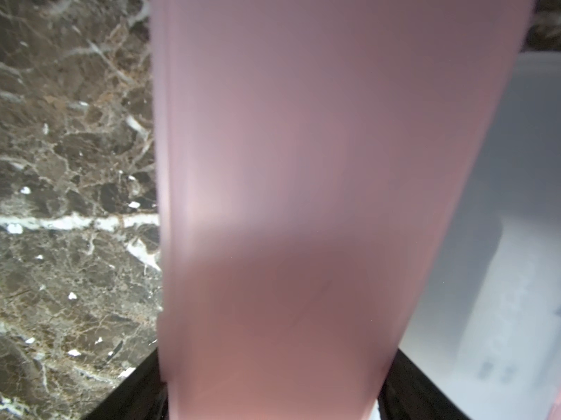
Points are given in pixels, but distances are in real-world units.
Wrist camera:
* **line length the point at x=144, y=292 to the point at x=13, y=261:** 3 in
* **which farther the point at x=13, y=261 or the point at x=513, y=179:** the point at x=13, y=261
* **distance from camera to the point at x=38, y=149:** 4 in
